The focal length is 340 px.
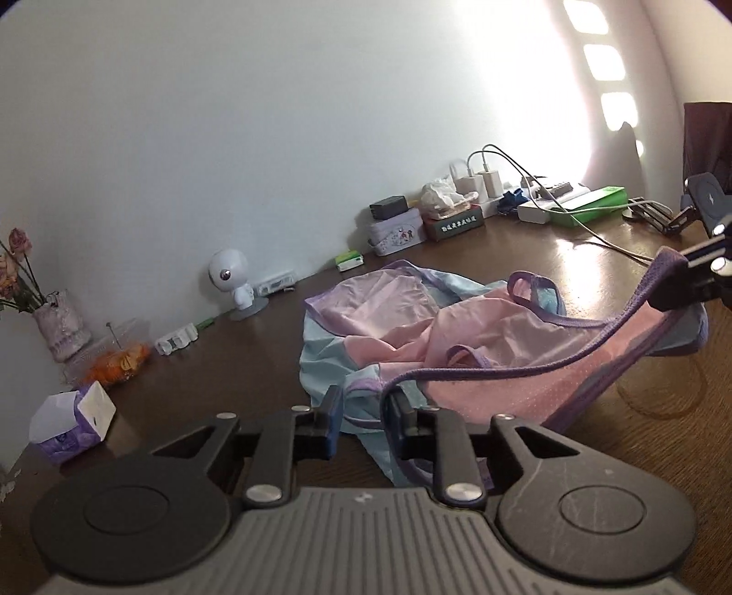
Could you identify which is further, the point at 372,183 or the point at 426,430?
the point at 372,183

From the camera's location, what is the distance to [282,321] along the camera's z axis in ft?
1.734

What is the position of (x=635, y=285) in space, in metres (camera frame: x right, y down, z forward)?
(0.279, -0.026, 0.273)

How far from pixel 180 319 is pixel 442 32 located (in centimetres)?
87.3

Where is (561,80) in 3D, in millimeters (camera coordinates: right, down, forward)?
(485, -573, 604)

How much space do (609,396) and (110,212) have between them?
88.9 cm

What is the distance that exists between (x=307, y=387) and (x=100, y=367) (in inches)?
21.68

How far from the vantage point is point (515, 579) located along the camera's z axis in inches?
1.45

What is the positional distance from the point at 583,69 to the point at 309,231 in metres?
0.838

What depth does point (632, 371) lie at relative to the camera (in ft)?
0.633

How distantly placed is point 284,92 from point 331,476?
2.181 feet

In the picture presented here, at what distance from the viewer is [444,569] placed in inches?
1.55

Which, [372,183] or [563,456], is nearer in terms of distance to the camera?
[563,456]

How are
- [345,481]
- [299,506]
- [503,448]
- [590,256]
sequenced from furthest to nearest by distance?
[590,256], [345,481], [503,448], [299,506]

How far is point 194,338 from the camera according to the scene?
24.10 inches

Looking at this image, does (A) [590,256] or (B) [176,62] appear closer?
(A) [590,256]

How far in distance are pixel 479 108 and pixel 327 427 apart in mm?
757

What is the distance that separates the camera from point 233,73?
53.1cm

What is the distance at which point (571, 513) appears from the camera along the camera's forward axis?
0.047 meters

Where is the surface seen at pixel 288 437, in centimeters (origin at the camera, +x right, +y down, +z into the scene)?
(-2.0, 3.2, 8.1)

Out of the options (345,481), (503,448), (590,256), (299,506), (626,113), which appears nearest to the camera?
(299,506)

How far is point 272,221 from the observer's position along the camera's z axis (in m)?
0.666

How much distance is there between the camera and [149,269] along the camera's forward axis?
0.654m
